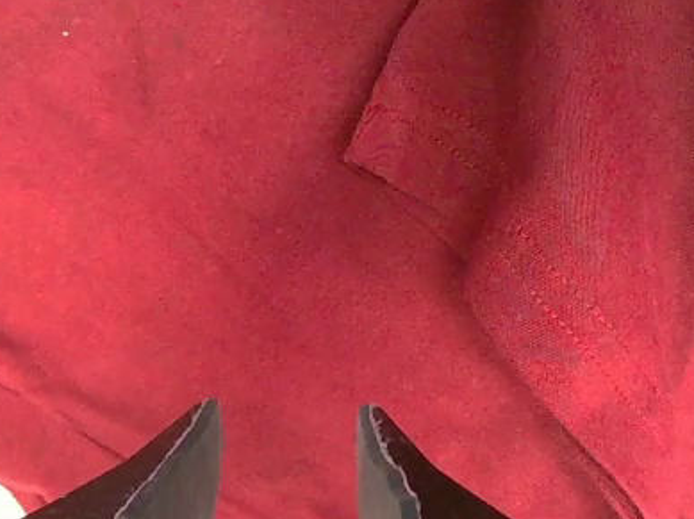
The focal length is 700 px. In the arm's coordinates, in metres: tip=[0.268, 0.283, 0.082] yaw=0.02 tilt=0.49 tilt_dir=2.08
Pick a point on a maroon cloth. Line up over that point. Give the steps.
Maroon cloth: at (516, 177)
Spot straight below the gripper: (350, 305)
Error right in the picture: about 0.042 m
Error up in the picture: about 0.043 m
Picture right, in the arm's axes = (cos(yaw), sin(yaw)) = (cos(0.02), sin(0.02)) = (1.000, 0.020)
Picture up, in the arm's axes = (-sin(yaw), cos(yaw)) = (-0.020, 1.000)
Move = error right * picture right + error up * picture up = 0.042 * (1.000, 0.020) + 0.043 * (-0.020, 1.000) = (0.041, 0.044) m
Goal = tip + move = (0.268, 0.283) + (0.041, 0.044) = (0.309, 0.327) m
Distance to move = sqrt(0.041^2 + 0.044^2) = 0.060 m
Lined up already (within 0.02 m)? 0.060 >= 0.02, so no
